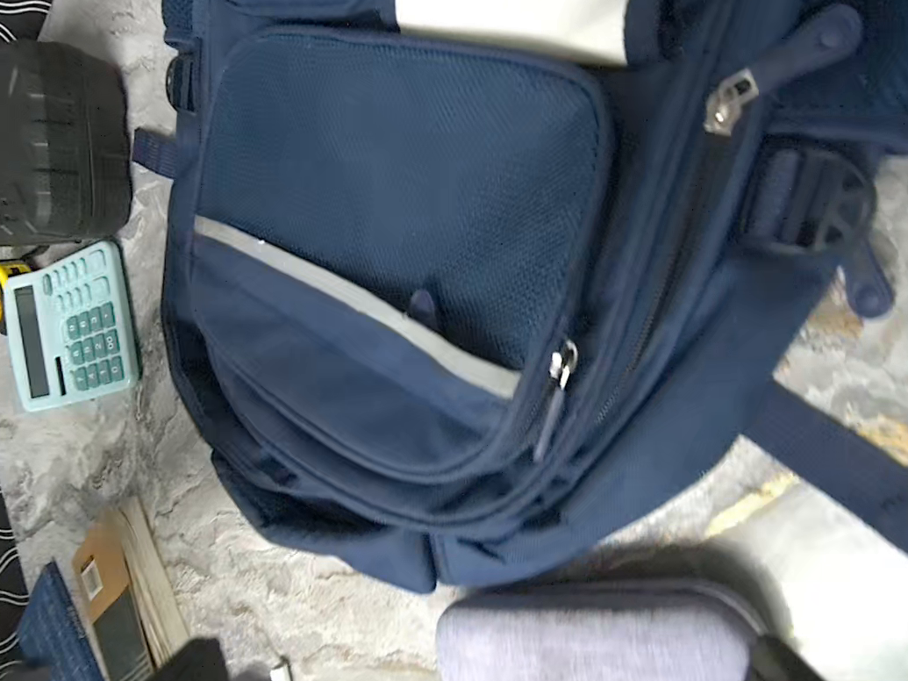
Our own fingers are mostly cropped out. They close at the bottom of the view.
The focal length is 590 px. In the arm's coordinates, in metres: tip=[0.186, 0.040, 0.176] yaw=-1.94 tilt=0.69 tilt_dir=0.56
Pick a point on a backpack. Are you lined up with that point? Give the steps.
Backpack: at (556, 67)
Where the gripper would land if lowered straight down: (710, 468)
Gap right in the image: about -0.043 m
Gap up in the image: about 0.127 m
Image right, in the arm's axes = (cos(yaw), sin(yaw)) = (cos(-1.94), sin(-1.94)) = (-0.361, -0.933)
Image up, in the arm's axes = (-sin(yaw), cos(yaw)) = (0.933, -0.361)
Move = gap right * image right + gap up * image up = -0.043 * (-0.361, -0.933) + 0.127 * (0.933, -0.361) = (0.134, -0.006) m
New position = tip + move = (0.186, 0.040) + (0.134, -0.006) = (0.320, 0.034) m
Distance to move = sqrt(0.134^2 + (-0.006)^2) = 0.134 m
Lined up (within 0.02 m)? 0.134 >= 0.02, so no
